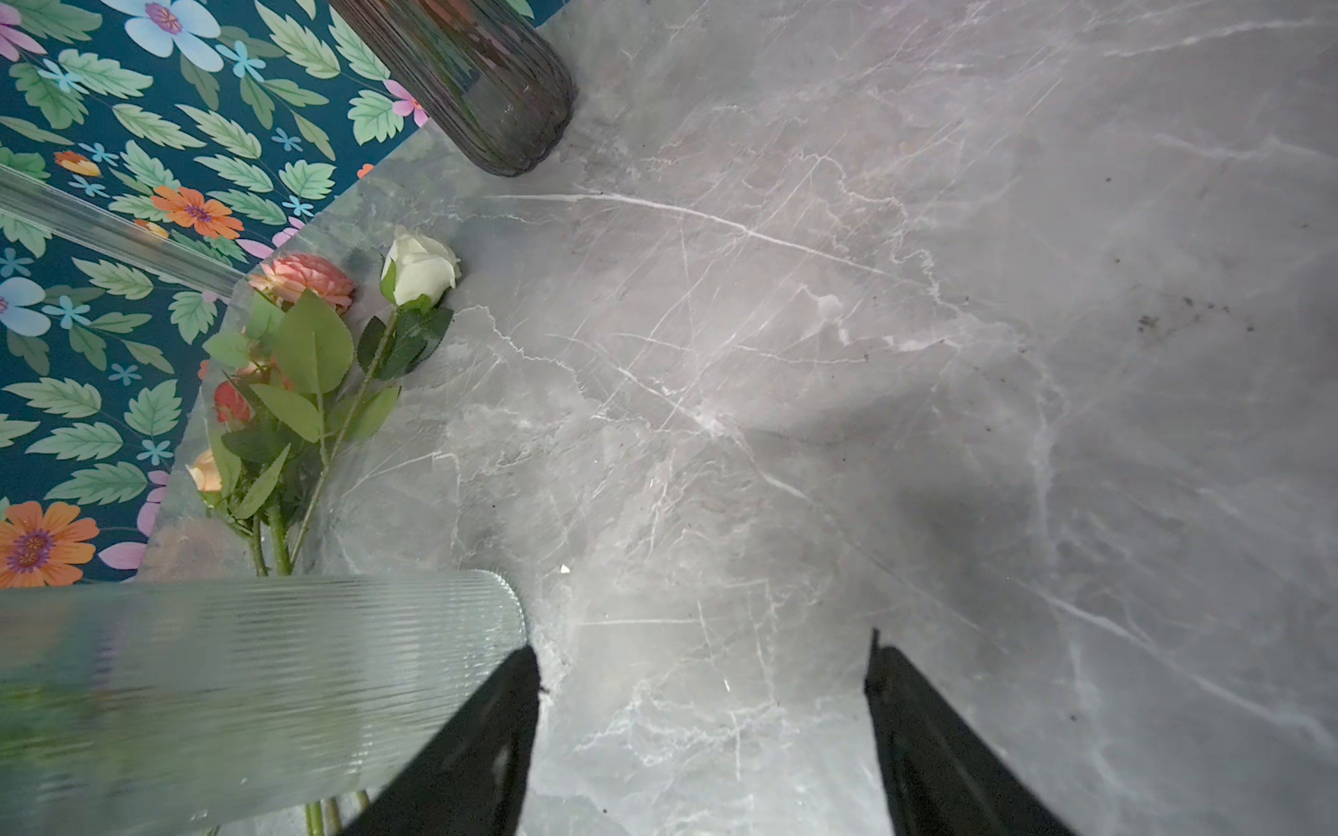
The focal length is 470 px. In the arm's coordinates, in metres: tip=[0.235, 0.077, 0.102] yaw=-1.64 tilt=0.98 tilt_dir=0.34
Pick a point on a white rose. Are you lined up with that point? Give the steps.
White rose: pixel (425, 262)
Where the gripper would land, going straight down: (828, 645)
Gap right in the image ~ -0.259 m
Gap up in the image ~ 0.236 m
Image right, in the arm's axes = (cos(yaw), sin(yaw)) = (cos(-1.64), sin(-1.64)) = (-0.069, -0.998)
Image up, in the arm's axes = (-sin(yaw), cos(yaw)) = (0.998, -0.069)
Move = gap right * image right + gap up * image up = -0.259 * (-0.069, -0.998) + 0.236 * (0.998, -0.069) = (0.253, 0.242) m
New position = tip + move = (0.235, 0.077) + (0.253, 0.242) = (0.488, 0.319) m
Distance to move = sqrt(0.253**2 + 0.242**2) = 0.350 m
Lined up (within 0.02 m)? 0.350 >= 0.02, so no
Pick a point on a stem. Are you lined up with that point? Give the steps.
Stem: pixel (392, 323)
Where the gripper would land, going straight down: (828, 645)
Gap right in the image ~ -0.300 m
Gap up in the image ~ 0.203 m
Image right, in the arm's axes = (cos(yaw), sin(yaw)) = (cos(-1.64), sin(-1.64)) = (-0.069, -0.998)
Image up, in the arm's axes = (-sin(yaw), cos(yaw)) = (0.998, -0.069)
Move = gap right * image right + gap up * image up = -0.300 * (-0.069, -0.998) + 0.203 * (0.998, -0.069) = (0.223, 0.285) m
New position = tip + move = (0.235, 0.077) + (0.223, 0.285) = (0.458, 0.362) m
Distance to move = sqrt(0.223**2 + 0.285**2) = 0.362 m
Lined up (within 0.02 m)? 0.362 >= 0.02, so no
